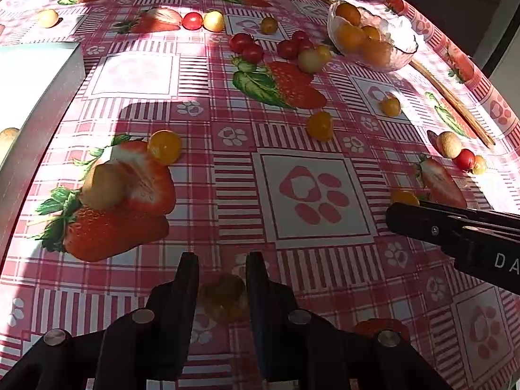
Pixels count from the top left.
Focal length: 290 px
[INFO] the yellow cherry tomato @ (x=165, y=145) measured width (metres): 0.02
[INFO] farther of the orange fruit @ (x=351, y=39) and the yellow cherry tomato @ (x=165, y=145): orange fruit
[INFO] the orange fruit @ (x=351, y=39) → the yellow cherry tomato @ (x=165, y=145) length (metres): 0.25
